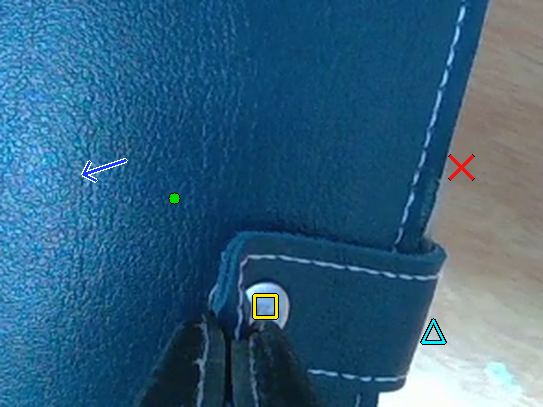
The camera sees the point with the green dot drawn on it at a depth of ten centimetres.
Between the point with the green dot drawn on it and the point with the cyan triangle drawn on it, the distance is eleven centimetres.
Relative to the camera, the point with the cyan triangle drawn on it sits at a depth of nineteen centimetres.
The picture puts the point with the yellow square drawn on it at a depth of ten centimetres.
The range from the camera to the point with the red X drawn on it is nineteen centimetres.
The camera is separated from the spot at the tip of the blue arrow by nine centimetres.
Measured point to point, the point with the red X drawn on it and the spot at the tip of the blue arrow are twelve centimetres apart.
